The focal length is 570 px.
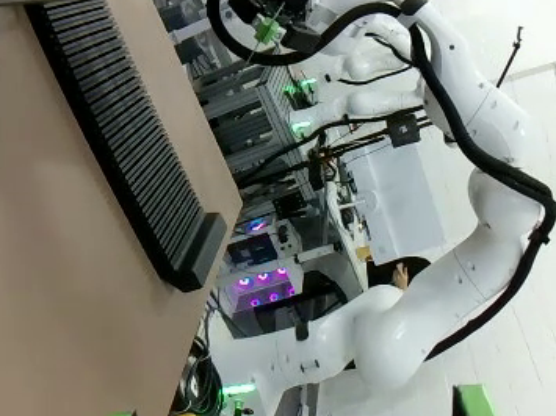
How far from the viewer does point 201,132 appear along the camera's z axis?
3.366ft

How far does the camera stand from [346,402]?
3771 mm

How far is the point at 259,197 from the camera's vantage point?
2.81 metres

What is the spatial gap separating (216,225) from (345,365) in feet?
1.24

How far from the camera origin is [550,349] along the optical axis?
3371 mm

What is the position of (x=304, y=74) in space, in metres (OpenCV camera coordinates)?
(0.151, -0.769, 3.197)

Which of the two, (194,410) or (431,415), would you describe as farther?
(431,415)

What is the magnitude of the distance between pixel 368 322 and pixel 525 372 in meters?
2.88

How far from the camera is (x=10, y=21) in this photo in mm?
552

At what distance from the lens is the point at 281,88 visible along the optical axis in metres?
2.69

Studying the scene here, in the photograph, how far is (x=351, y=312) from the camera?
1.02m

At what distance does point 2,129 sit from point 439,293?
70.0cm

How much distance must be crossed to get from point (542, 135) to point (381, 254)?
242.6 cm

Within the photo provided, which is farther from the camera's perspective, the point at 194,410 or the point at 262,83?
the point at 262,83

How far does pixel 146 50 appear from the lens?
0.89 meters

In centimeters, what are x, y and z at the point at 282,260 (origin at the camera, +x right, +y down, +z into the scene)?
(2.4, 27.1, 293.1)

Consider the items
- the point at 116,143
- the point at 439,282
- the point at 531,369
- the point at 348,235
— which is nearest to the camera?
the point at 116,143

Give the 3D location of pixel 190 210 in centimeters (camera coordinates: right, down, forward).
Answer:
(-12.9, 0.3, 82.7)

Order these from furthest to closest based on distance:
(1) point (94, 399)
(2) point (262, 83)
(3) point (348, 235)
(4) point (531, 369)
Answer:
(4) point (531, 369)
(3) point (348, 235)
(2) point (262, 83)
(1) point (94, 399)

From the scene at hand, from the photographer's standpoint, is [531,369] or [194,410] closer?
[194,410]

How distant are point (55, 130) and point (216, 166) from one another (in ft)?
1.57

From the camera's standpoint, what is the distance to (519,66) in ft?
13.24

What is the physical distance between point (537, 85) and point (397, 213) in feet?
7.53
